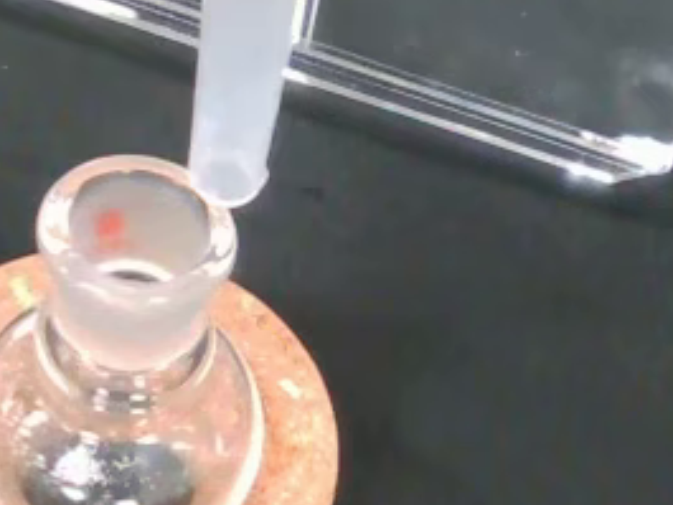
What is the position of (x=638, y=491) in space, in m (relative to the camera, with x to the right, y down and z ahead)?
(0.062, 0.049, 0.311)

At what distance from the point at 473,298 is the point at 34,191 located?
0.303ft

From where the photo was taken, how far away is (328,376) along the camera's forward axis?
12.31 inches

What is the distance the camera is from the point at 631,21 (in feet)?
1.223

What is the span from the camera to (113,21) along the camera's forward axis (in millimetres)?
349

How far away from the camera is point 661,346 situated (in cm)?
33.0

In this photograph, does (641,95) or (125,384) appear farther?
(641,95)

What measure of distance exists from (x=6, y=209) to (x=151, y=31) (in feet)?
0.182

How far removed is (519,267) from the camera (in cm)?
33.4

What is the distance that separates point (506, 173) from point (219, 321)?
3.62 inches

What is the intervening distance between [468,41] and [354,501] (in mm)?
118

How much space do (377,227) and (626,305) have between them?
0.057 m

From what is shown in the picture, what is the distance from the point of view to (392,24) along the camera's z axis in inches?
14.17

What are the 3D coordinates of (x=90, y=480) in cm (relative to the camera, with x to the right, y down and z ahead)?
(-3.9, 3.7, 25.3)

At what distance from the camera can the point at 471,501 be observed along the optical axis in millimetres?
303

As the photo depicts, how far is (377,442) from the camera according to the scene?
30.7 centimetres

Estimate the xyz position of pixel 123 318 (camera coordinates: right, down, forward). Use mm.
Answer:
(-30, 10, 224)

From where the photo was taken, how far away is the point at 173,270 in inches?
8.88

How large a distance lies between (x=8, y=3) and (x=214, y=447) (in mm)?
132
